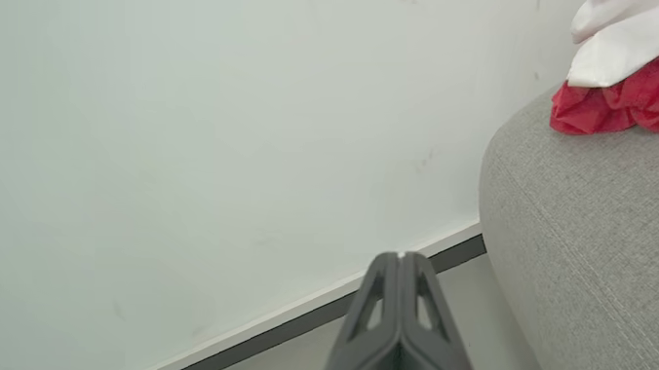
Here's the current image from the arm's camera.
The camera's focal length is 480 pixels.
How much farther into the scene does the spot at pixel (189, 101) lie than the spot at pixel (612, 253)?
Depth difference is 43.2 cm.
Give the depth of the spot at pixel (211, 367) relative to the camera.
The spot at pixel (211, 367) sits about 89.5 cm away.
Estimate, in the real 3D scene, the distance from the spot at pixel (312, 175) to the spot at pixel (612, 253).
Around 51.6 cm, point to point.
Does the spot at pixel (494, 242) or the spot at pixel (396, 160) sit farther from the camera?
I'd go with the spot at pixel (396, 160).
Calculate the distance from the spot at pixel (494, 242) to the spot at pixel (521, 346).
~28.0 cm
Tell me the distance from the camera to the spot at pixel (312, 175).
It's roughly 72.7 cm from the lens.
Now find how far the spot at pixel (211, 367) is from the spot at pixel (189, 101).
Looks like 49.9 cm.
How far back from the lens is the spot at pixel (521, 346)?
It's about 60.0 cm away.
